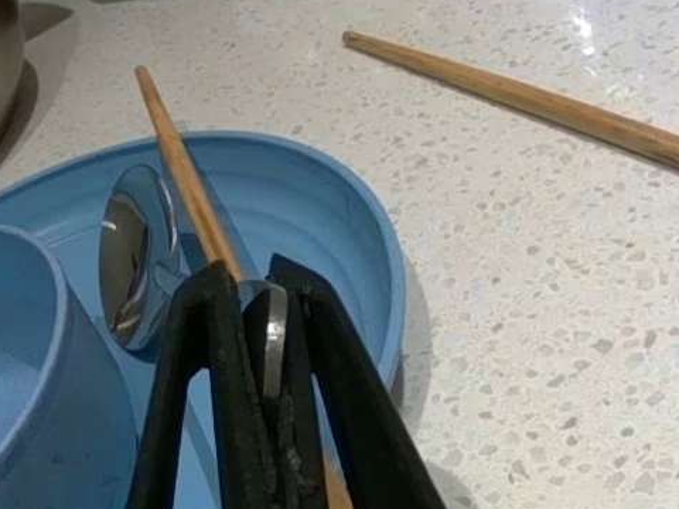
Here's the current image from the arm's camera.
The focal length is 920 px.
Depth to point (53, 202), please. Answer in centimetres. Tell me briefly.
=> Depth: 32.4 centimeters.
Give the depth of point (38, 287) relative to the camera. Answer in centimetres. Answer in a sentence.
=> That's 23.4 centimeters.
Which one's further back, point (26, 362) or point (86, 159)? Answer in a sentence.
=> My answer is point (86, 159).
